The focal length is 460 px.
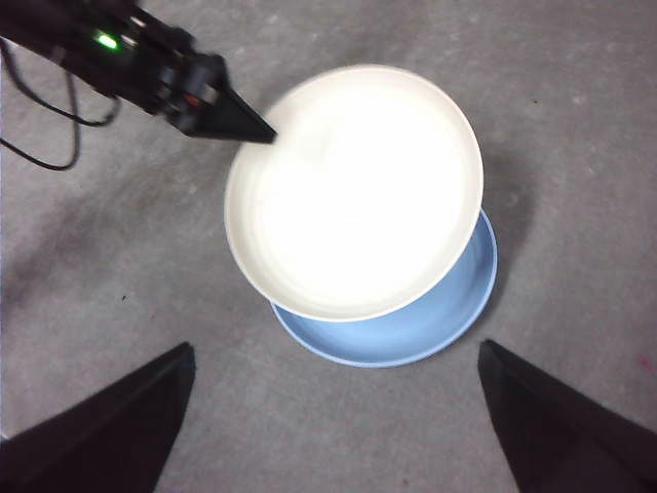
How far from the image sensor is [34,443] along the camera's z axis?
0.249 feet

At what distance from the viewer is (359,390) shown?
1.211 feet

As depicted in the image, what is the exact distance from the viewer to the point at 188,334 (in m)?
0.425

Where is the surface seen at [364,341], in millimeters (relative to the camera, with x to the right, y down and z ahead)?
(23, 79, 380)

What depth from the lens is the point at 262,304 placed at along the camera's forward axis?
0.425m

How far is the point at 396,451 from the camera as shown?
341 mm

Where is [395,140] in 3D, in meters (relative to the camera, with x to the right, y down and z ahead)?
(0.046, -0.082, 0.359)

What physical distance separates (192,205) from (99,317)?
0.144 m

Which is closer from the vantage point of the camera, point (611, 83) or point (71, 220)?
point (611, 83)

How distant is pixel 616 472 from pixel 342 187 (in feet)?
1.039

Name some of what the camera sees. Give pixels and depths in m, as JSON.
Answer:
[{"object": "blue plate", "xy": [411, 333], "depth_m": 0.375}, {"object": "white plate", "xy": [354, 189], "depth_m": 0.371}]

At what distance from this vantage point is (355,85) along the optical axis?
14.30 inches

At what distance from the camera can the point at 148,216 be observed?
506mm

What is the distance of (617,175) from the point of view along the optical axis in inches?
16.42

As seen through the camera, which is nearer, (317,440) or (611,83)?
(317,440)

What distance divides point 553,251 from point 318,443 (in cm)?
24.9

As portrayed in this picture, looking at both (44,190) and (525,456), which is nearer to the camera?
(525,456)

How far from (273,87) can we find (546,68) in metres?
0.312
